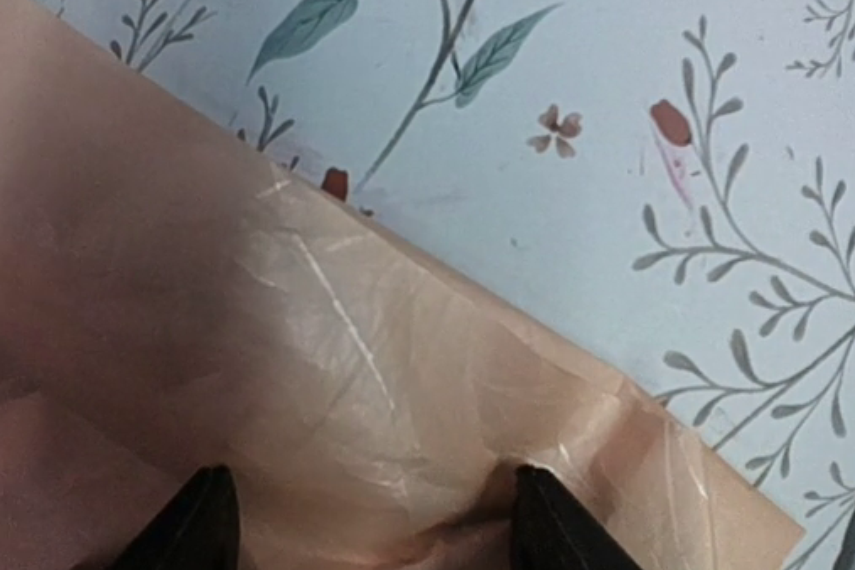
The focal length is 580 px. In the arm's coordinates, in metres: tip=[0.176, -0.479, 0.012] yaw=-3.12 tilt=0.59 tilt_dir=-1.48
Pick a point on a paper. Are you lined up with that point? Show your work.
Paper: pixel (98, 306)
Going straight down, the gripper lands at: (374, 497)
Error right in the picture ≈ -0.047 m
Error up in the picture ≈ 0.033 m
Picture right, in the arm's axes = (cos(yaw), sin(yaw)) = (cos(-3.12), sin(-3.12)) = (-1.000, -0.022)
Picture up, in the arm's axes = (-sin(yaw), cos(yaw)) = (0.022, -1.000)
Move = error right × picture right + error up × picture up = -0.047 × (-1.000, -0.022) + 0.033 × (0.022, -1.000) = (0.048, -0.032) m
Goal = tip + move = (0.176, -0.479) + (0.048, -0.032) = (0.224, -0.511) m
Distance to move = √(0.048² + (-0.032)²) = 0.058 m
Lined up (within 0.02 m)? 0.058 ≥ 0.02, so no
